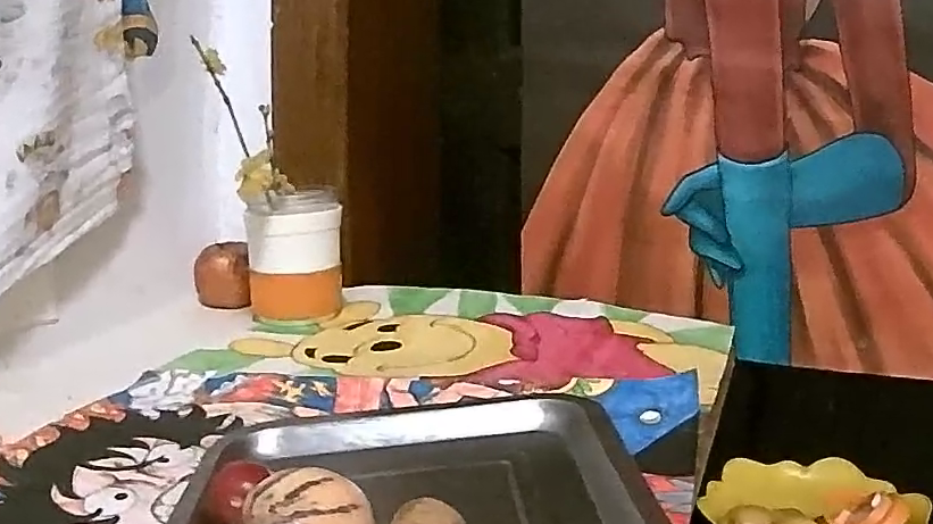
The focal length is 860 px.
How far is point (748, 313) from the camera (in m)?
0.87
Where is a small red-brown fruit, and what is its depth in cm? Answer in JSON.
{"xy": [222, 274], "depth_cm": 71.1}
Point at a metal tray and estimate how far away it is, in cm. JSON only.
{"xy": [625, 501], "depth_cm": 34.2}
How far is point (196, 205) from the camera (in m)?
0.75
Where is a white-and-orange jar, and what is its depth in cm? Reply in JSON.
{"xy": [292, 263], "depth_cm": 66.1}
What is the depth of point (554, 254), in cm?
92.3
